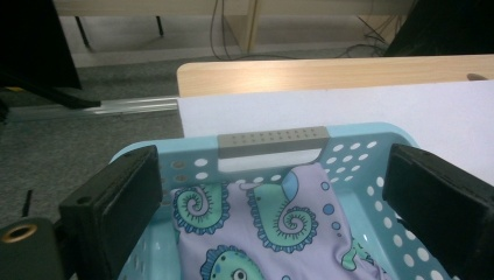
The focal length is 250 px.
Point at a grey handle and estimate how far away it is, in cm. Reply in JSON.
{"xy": [240, 145], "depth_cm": 16.7}
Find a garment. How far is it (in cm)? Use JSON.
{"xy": [261, 230], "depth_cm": 18.8}
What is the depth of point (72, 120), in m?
1.058
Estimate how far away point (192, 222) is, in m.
0.173
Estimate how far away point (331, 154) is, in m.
0.198
